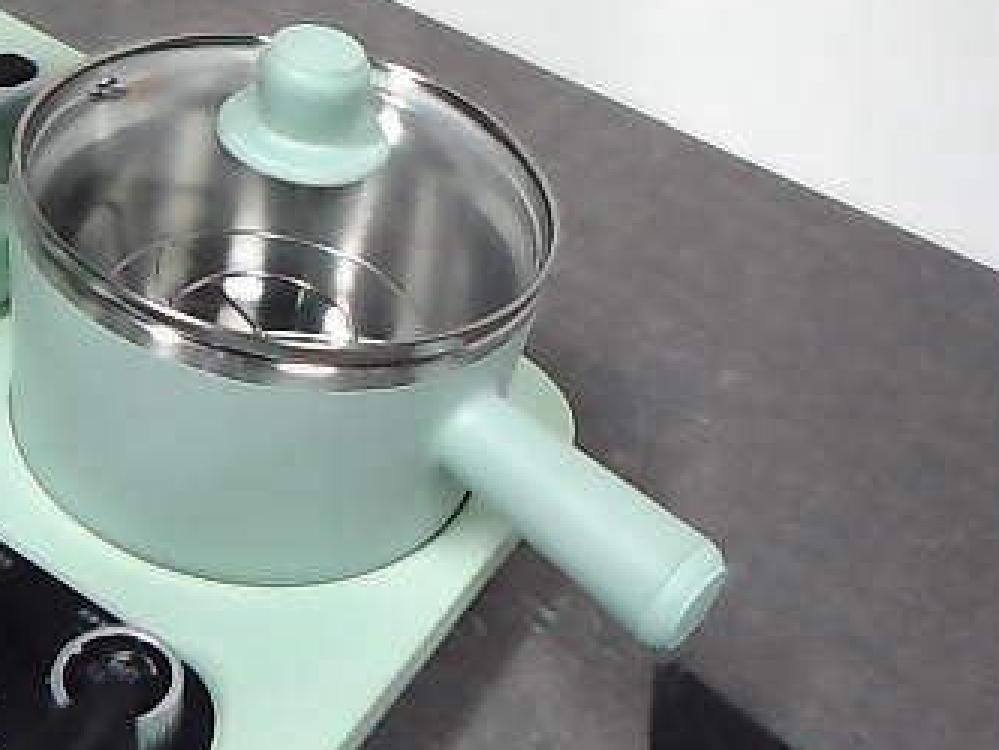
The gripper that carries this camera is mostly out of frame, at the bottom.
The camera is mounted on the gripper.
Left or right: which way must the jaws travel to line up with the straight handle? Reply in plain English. Right, as far as I can tell.
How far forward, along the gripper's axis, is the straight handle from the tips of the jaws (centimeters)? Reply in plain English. The straight handle: 21.4cm.
